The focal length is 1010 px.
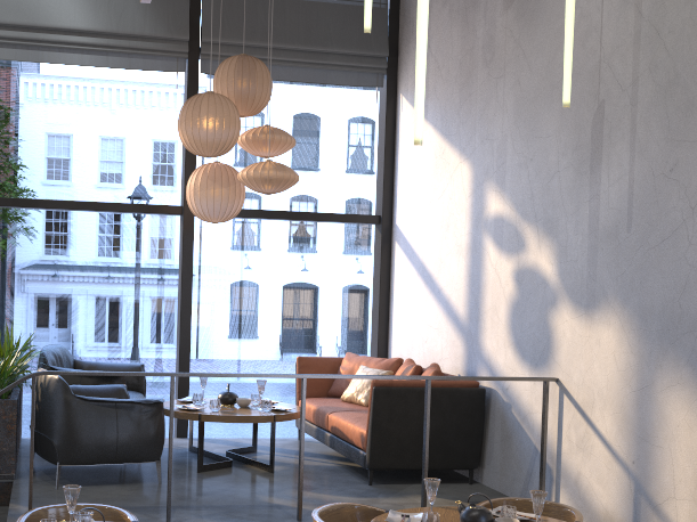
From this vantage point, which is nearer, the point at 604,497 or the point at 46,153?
the point at 604,497

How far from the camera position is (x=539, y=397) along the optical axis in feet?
21.3

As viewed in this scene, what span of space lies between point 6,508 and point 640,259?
4.26 m

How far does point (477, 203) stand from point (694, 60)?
8.37ft

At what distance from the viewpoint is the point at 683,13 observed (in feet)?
17.3

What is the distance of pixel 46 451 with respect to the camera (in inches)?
255

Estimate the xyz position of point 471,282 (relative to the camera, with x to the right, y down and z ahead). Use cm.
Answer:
(90, 16, 757)

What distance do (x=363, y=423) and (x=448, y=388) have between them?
69 centimetres

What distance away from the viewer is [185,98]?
8.87 metres

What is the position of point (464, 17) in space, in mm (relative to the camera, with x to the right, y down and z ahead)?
(877, -1851, 7919)

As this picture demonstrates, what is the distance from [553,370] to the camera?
6.33 metres

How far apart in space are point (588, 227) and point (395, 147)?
353cm

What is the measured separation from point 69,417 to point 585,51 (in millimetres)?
3899

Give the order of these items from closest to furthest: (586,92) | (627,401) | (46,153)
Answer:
(627,401) → (586,92) → (46,153)

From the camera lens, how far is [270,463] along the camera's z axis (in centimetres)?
727

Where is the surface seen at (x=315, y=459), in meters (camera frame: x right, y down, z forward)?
(-0.26, 1.57, 7.91)

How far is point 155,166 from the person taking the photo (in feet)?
84.4

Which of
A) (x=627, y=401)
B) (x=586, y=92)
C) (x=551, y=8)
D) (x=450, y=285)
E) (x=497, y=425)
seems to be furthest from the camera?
(x=450, y=285)

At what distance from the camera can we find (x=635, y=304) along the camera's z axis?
5.53m

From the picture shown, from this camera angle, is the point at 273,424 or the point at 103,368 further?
the point at 103,368

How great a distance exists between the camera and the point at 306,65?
909cm

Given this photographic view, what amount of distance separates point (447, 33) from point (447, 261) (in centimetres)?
182

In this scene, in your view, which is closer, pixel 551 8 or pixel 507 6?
pixel 551 8
